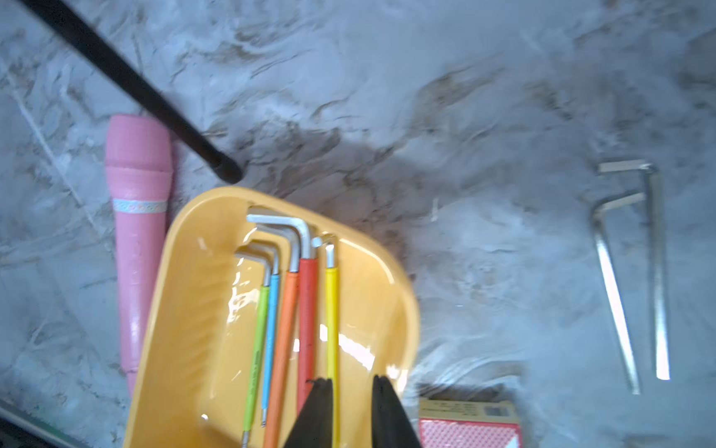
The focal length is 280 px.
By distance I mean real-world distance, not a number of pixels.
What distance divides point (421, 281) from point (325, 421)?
14.4 centimetres

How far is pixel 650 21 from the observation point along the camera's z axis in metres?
0.171

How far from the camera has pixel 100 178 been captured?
0.863 ft

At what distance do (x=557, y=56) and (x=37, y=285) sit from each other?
1.662ft

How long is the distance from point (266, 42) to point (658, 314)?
321mm

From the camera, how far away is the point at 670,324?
0.575 ft

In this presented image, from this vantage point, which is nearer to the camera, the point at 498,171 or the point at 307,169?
the point at 498,171

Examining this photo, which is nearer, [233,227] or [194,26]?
[233,227]

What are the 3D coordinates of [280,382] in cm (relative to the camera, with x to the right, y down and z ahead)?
(-6.2, 11.8, 22.0)

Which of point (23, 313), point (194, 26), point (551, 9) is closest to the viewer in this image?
point (551, 9)

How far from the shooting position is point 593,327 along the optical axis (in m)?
0.184

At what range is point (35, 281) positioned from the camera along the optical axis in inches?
11.41

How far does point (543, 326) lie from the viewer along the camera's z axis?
0.191 meters

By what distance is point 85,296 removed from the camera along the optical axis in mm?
276

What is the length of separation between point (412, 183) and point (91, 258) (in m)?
0.316

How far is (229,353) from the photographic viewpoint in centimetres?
23.9

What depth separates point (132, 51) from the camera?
24.8 cm

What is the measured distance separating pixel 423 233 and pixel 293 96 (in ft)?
0.457

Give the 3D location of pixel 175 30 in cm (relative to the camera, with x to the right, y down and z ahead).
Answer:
(-15.4, -15.2, 23.7)

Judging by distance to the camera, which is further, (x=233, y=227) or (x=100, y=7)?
(x=100, y=7)

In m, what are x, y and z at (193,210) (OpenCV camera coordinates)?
(-0.100, -0.008, 0.168)

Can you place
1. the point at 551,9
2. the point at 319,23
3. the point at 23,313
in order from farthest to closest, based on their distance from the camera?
the point at 23,313 → the point at 319,23 → the point at 551,9

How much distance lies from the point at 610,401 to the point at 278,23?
0.342 metres
